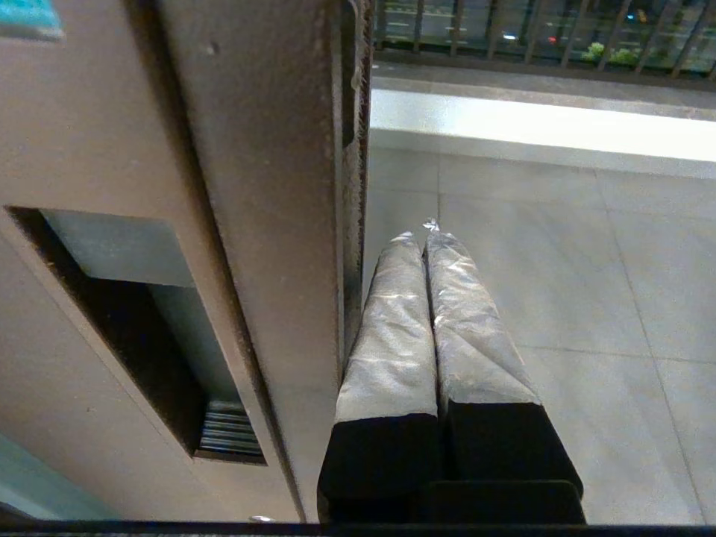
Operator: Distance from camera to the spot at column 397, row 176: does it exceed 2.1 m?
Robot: No
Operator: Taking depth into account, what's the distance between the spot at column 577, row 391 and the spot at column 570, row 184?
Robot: Roughly 0.81 m
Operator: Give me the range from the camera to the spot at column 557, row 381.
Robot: Roughly 1.22 m
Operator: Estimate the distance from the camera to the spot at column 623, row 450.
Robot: Roughly 1.11 m
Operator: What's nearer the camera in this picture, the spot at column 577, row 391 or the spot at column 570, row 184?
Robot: The spot at column 577, row 391
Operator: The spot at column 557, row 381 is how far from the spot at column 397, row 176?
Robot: Roughly 0.85 m
